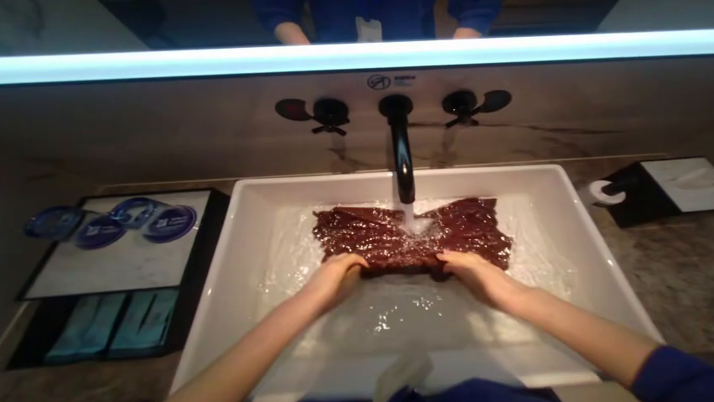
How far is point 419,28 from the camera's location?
0.580 m

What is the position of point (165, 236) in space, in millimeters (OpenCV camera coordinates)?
(-354, 81, 577)

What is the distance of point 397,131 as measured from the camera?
37.1cm

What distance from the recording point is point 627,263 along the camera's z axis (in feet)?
1.684

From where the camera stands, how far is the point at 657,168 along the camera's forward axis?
0.435 metres

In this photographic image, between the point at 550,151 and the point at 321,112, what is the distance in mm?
548

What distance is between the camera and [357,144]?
0.551 meters

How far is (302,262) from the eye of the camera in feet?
1.782

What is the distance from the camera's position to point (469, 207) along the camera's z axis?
1.731 ft

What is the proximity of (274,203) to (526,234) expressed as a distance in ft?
1.693

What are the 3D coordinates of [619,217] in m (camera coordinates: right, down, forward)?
(0.595, 0.054, 0.539)

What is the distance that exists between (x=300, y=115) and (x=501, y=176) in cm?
44.7

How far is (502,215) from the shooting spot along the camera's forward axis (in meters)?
0.533

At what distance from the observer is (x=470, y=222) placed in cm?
51.6

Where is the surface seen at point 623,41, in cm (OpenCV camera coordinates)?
(37.9, -30.0, 29.0)
